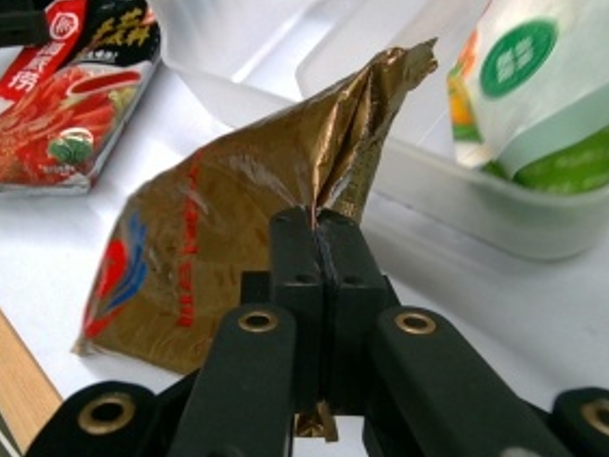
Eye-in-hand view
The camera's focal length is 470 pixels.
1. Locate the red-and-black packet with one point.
53,100
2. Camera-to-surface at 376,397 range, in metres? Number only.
0.078
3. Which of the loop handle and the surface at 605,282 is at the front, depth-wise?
Can't see any loop handle.
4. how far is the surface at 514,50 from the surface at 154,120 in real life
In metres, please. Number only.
0.226
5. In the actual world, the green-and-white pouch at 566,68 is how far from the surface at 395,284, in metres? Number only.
0.097
